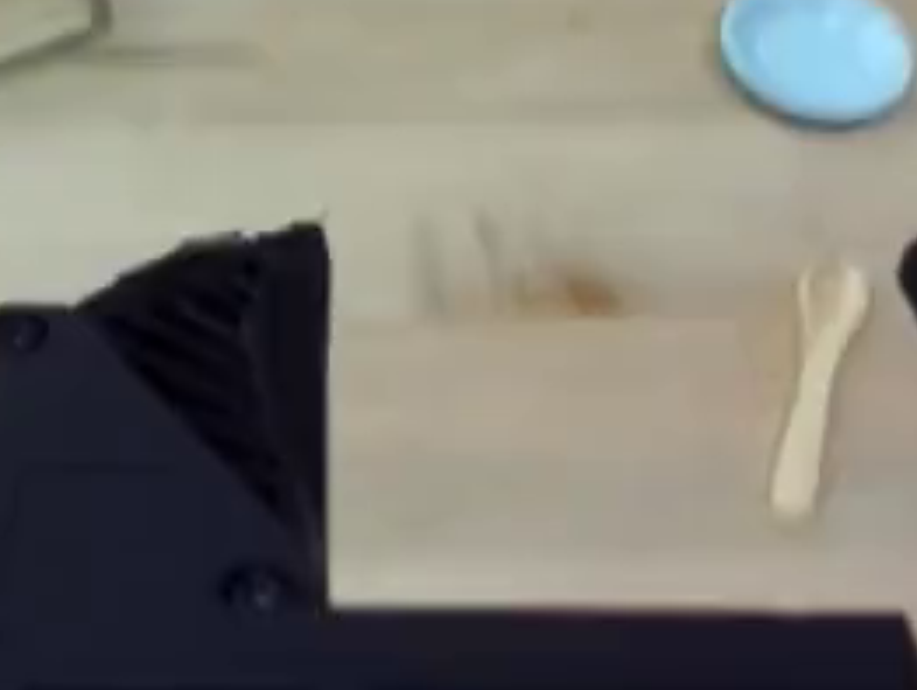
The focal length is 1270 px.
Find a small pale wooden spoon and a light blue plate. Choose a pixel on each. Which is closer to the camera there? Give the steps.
Small pale wooden spoon: pixel (827, 288), depth ≈ 47.5 cm
Light blue plate: pixel (813, 43), depth ≈ 54.4 cm
Comparison: 47.5 < 54.4
Closer to the camera: small pale wooden spoon
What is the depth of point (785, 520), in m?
0.423
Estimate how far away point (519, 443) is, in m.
0.436
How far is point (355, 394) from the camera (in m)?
0.445
